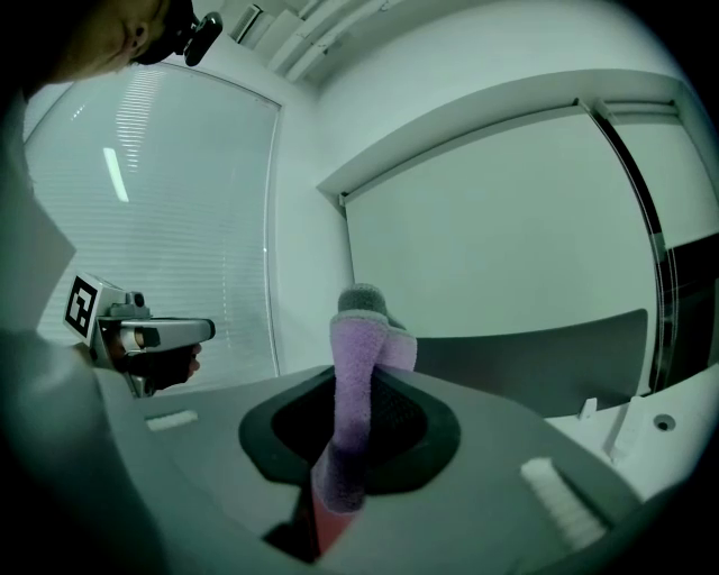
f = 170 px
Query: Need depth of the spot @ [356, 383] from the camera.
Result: ~8.9 cm
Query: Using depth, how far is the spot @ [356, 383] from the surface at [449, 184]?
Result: ~78.5 cm
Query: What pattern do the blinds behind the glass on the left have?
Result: Thin horizontal lines
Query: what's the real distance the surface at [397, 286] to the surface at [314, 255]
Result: ~41.1 cm
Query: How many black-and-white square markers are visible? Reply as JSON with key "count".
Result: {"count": 1}
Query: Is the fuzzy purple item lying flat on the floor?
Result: No, it's held up by the gripper.
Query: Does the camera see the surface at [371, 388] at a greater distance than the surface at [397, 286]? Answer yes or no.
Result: No
